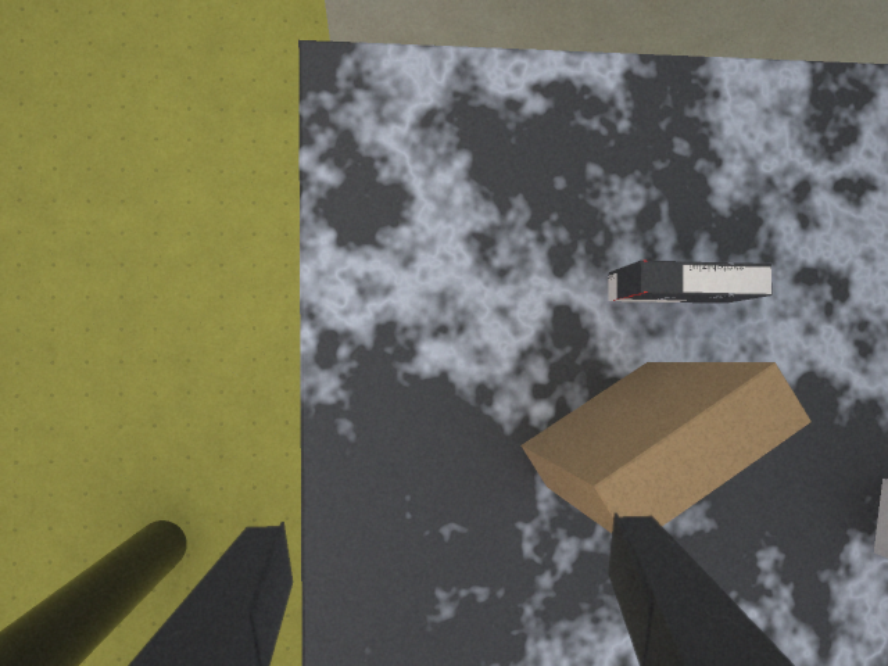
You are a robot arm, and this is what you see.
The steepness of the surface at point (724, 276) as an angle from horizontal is 0°.
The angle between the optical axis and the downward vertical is 7°.
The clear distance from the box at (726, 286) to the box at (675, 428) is 3.5 cm.
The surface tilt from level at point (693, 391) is 90°.
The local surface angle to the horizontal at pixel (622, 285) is 90°.
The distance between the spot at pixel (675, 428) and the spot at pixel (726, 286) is 11.3 cm.
